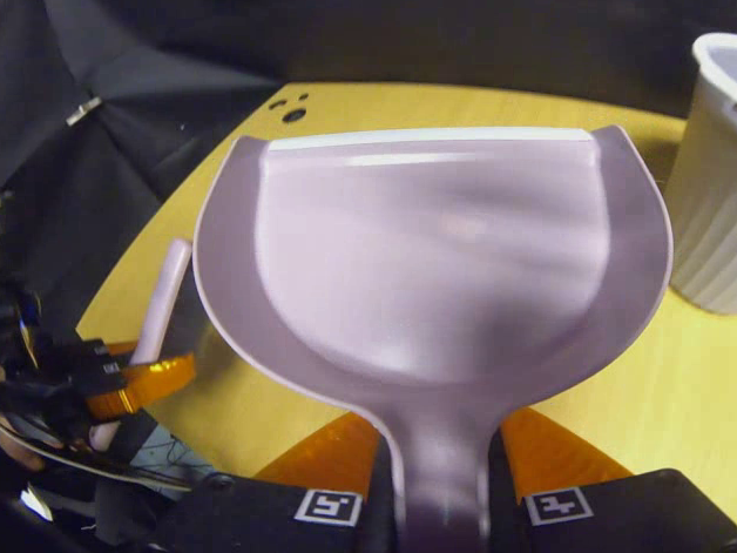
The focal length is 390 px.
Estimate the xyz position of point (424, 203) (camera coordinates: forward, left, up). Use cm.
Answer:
(15.7, -2.4, 3.5)

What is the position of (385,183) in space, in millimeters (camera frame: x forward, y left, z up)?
(162, -7, 46)

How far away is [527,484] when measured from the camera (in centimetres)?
7.3

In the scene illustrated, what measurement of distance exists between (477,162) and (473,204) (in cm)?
2.2

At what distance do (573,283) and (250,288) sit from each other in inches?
5.21

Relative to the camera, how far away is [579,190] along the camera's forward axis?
14.0 centimetres

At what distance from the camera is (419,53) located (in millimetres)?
422

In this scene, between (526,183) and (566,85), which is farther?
(566,85)

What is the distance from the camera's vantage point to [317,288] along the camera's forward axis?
158mm

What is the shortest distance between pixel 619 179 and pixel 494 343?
95 mm

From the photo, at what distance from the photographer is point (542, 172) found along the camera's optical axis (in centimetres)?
14.5

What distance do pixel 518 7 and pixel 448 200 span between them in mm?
345

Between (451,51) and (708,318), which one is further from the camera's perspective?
(451,51)

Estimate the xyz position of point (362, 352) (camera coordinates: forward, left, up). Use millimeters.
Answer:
(146, 3, -34)

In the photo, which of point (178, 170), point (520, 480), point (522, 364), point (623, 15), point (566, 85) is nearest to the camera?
point (520, 480)

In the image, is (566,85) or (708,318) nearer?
(708,318)

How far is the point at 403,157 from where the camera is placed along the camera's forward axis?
161 millimetres

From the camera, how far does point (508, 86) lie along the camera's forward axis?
0.431 m

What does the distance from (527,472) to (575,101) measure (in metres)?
0.520

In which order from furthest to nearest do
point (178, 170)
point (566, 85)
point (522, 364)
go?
point (178, 170) → point (566, 85) → point (522, 364)

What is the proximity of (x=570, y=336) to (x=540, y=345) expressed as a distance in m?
0.013

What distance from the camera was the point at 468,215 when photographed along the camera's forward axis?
0.152 metres

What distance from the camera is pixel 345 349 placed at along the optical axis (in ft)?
0.483
